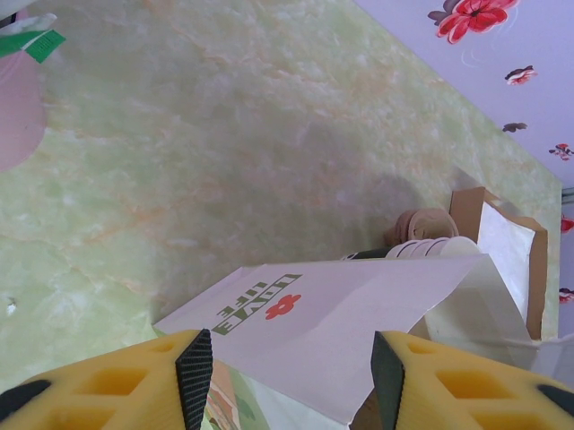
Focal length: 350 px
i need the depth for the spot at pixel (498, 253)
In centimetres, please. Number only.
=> 61.2
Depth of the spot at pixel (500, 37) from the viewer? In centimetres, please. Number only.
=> 53.3
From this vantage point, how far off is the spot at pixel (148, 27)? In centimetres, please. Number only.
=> 36.6
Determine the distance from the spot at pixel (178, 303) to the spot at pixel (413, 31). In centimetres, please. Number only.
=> 53.6
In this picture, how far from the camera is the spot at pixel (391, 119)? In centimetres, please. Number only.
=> 54.7
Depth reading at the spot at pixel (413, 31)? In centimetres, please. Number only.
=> 56.1
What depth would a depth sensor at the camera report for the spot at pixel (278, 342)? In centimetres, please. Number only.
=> 18.6
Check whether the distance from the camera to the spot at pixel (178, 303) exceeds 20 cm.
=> Yes
